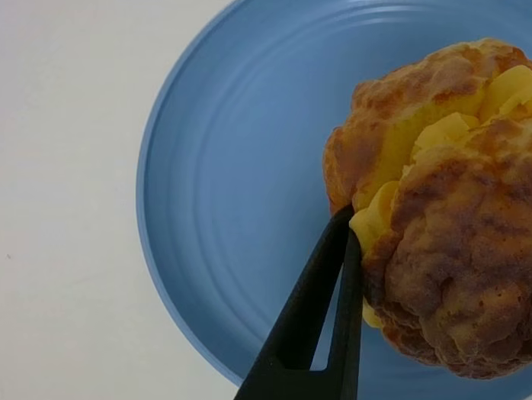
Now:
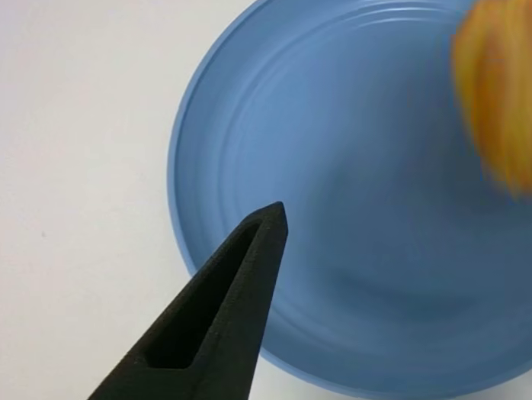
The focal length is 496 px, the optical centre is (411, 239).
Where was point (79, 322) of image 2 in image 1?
[45, 347]
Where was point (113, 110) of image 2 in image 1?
[82, 120]
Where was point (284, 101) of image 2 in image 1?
[261, 108]
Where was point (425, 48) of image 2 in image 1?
[409, 50]
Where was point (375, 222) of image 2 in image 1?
hidden
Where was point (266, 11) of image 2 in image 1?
[240, 14]
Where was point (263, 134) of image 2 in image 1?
[239, 144]
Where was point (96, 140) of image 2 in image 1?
[64, 153]
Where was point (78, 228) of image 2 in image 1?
[44, 246]
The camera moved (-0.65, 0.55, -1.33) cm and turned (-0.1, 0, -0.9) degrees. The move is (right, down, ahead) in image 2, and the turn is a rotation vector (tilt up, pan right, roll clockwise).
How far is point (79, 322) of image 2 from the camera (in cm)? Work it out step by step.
Same point in image 1: (45, 347)
Lens distortion: small
Corrected for the turn = (45, 347) rotated by (0.1, 0, 0.9) degrees = (43, 340)
Disparity in x = 43 - 79 = -36 px
Pixels from centre = 43 - 411 = -368 px
Depth = (focal length × move right - pixels from centre × move ahead) / disparity = (496 × (-0.65) - (-368) × (-1.33)) / (-36) = (-322.4 - 489.44) / (-36) = -811.84 / (-36) = 22.6 cm
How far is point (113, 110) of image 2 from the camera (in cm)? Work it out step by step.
Same point in image 1: (82, 120)
Lens distortion: small
Corrected for the turn = (82, 120) rotated by (0.1, 0, 0.9) degrees = (84, 114)
Disparity in x = 84 - 113 = -29 px
Pixels from centre = 84 - 411 = -327 px
Depth = (focal length × move right - pixels from centre × move ahead) / disparity = (496 × (-0.65) - (-327) × (-1.33)) / (-29) = (-322.4 - 434.91) / (-29) = -757.31 / (-29) = 26.1 cm
